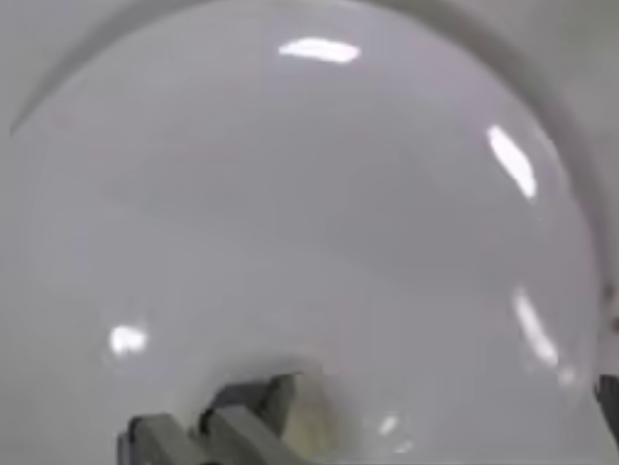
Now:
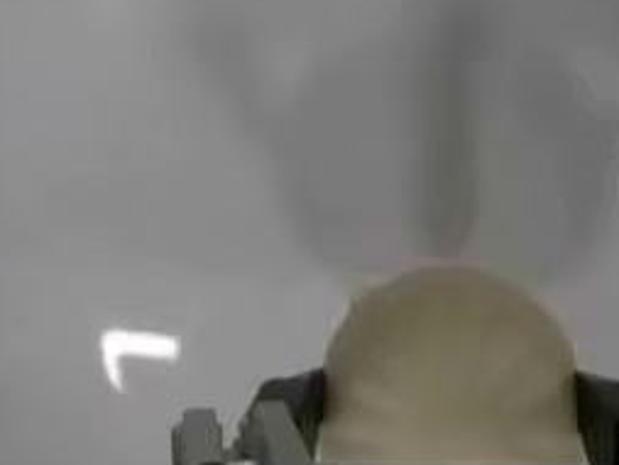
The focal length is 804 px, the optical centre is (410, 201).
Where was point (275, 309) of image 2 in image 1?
[245, 346]
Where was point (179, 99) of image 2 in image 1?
[216, 175]
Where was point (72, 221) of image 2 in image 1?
[114, 245]
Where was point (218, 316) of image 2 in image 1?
[203, 341]
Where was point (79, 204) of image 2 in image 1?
[123, 234]
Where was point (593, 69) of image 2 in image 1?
[523, 227]
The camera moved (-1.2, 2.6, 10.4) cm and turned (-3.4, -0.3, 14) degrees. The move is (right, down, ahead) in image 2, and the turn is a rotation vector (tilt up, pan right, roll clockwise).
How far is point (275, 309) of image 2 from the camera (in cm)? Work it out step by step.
Same point in image 1: (245, 346)
Lens distortion: small
Corrected for the turn = (245, 346) rotated by (3.4, 0.3, -14) degrees = (285, 332)
Parallax in y = 332 - 309 = 23 px
Pixels from centre = 332 - 201 = 131 px
Depth = (focal length × move down - pixels from centre × move ahead) / parallax = (804 × 2.6 - 131 × 10.4) / 23 = (2090.4 - 1362.4) / 23 = 728 / 23 = 31.7 cm
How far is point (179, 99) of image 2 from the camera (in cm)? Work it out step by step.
Same point in image 1: (216, 175)
Lens distortion: small
Corrected for the turn = (216, 175) rotated by (3.4, 0.3, -14) degrees = (214, 175)
Parallax in y = 175 - 99 = 76 px
Pixels from centre = 175 - 201 = -26 px
Depth = (focal length × move down - pixels from centre × move ahead) / parallax = (804 × 2.6 - (-26) × 10.4) / 76 = (2090.4 - (-270.4)) / 76 = 2360.8 / 76 = 31.1 cm
